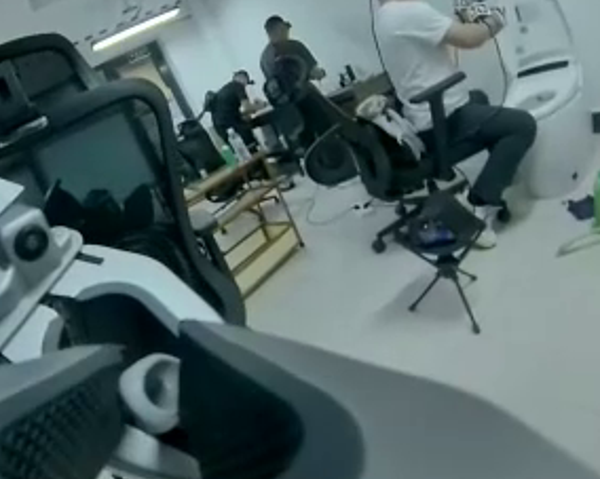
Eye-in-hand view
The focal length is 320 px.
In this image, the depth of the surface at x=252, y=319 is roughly 1.7 m.
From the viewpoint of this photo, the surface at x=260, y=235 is 2.3 m away.
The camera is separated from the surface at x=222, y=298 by 0.7 m.
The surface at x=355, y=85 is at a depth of 2.5 m.
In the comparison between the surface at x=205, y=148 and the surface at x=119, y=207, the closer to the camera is the surface at x=119, y=207.
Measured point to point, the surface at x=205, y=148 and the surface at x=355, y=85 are 1.4 m apart.
